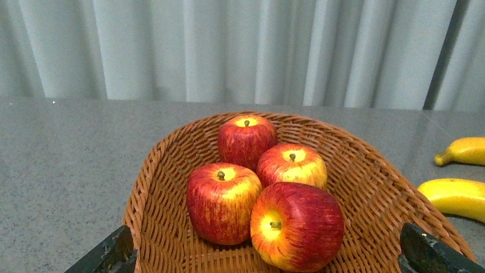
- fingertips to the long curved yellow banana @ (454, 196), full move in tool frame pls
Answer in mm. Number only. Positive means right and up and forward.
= (+227, -130, +194)
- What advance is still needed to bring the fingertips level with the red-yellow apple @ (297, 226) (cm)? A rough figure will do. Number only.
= 9
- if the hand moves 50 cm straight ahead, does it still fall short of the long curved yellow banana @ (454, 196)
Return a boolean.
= False
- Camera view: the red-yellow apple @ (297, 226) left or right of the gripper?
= right
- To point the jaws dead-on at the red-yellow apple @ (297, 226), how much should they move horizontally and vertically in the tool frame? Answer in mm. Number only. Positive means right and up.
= (+36, -80)
